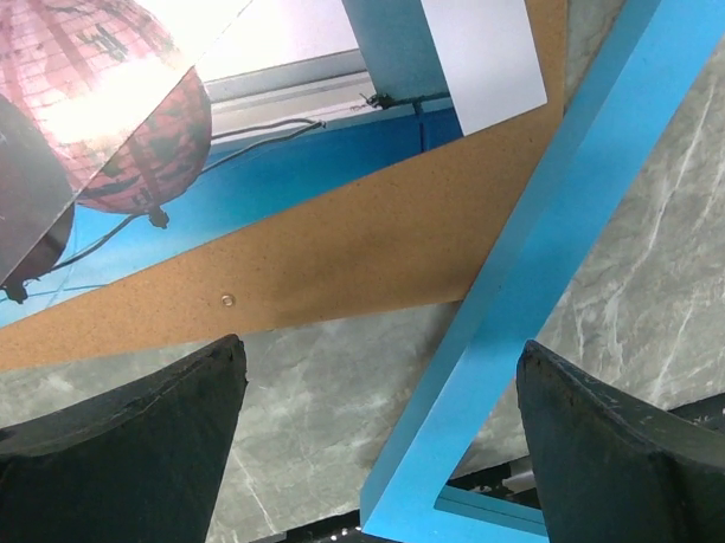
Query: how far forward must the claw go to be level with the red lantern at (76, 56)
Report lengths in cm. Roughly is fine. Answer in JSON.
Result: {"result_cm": 5}
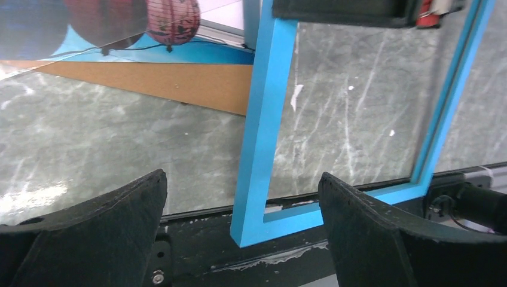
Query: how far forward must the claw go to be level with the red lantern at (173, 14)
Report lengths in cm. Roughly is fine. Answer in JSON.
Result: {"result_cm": 15}
